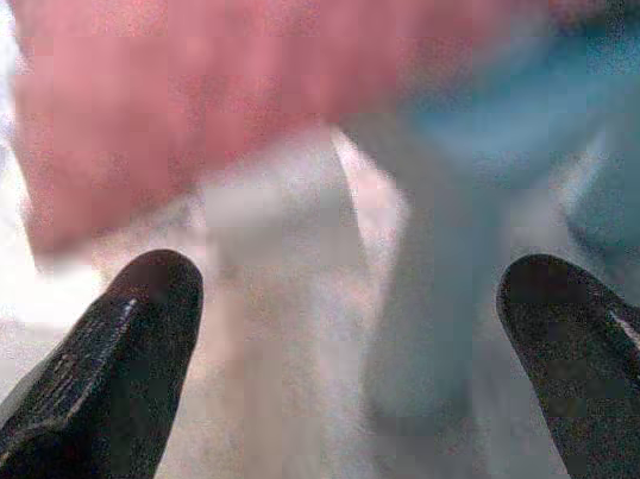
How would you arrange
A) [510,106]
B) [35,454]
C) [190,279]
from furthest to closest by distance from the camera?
[510,106]
[190,279]
[35,454]

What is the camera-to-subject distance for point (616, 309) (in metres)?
0.07

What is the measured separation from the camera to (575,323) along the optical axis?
7.7 centimetres

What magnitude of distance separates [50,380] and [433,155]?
148 millimetres

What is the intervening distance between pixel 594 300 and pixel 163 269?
74mm

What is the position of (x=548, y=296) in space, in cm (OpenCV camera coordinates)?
(4.1, 1.0, 8.6)

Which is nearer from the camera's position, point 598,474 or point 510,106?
point 598,474

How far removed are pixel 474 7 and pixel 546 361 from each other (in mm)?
112

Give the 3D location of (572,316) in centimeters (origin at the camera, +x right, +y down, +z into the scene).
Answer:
(4.2, 1.3, 7.8)

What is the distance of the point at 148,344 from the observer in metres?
0.07

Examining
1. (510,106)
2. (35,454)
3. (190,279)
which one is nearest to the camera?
(35,454)

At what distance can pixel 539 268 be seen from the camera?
0.09 m

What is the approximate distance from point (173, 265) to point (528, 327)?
0.07m

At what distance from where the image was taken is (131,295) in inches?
3.02

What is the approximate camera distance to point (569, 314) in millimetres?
79

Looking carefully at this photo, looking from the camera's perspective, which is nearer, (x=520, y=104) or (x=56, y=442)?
(x=56, y=442)

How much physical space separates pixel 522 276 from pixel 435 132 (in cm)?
8.9

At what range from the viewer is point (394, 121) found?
184 millimetres

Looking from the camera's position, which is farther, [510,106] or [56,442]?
[510,106]

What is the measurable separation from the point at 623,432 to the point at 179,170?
150mm

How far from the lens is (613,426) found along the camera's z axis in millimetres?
69

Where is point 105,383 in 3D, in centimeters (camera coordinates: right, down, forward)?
(-2.8, 1.9, 6.2)

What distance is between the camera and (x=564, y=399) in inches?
3.21
